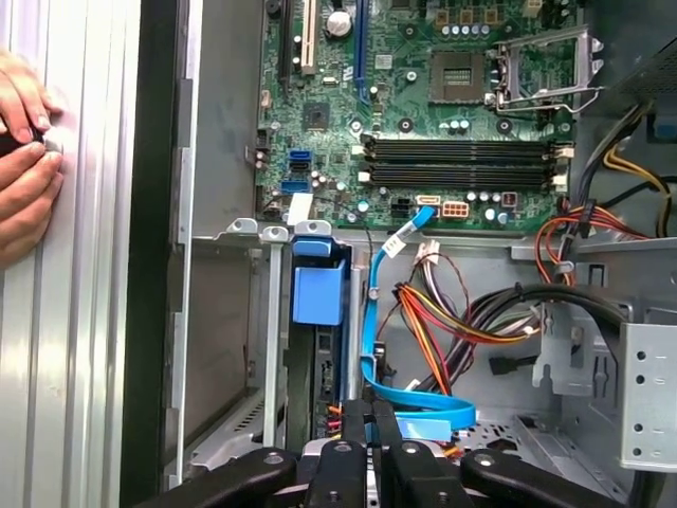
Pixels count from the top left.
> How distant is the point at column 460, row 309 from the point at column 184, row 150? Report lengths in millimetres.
237 mm
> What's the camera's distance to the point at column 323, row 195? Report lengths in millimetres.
338 mm
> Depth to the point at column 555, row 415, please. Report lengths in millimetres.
327 mm
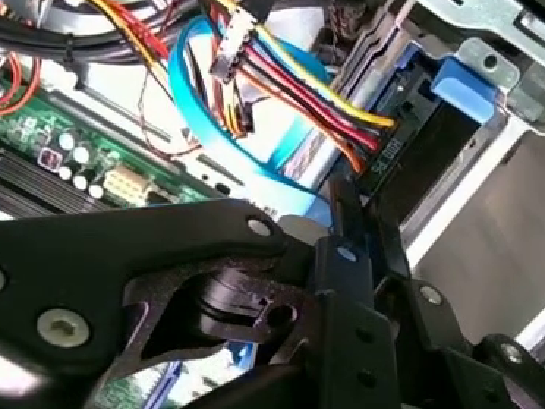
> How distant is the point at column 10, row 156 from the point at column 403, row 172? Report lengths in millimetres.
235 mm
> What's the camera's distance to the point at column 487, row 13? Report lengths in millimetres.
133 mm
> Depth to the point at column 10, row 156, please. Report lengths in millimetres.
320 mm
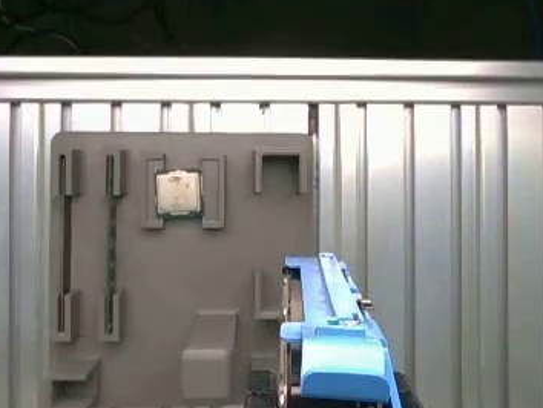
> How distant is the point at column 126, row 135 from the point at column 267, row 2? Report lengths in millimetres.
910 mm
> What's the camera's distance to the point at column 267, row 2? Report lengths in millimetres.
1299 mm
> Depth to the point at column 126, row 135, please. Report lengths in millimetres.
482 mm
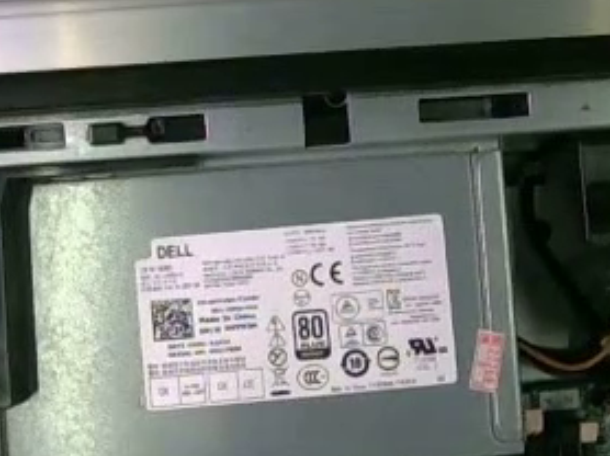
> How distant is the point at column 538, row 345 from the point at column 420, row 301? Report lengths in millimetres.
168 mm
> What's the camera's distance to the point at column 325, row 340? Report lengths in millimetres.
217 mm
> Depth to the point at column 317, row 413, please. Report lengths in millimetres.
217 mm
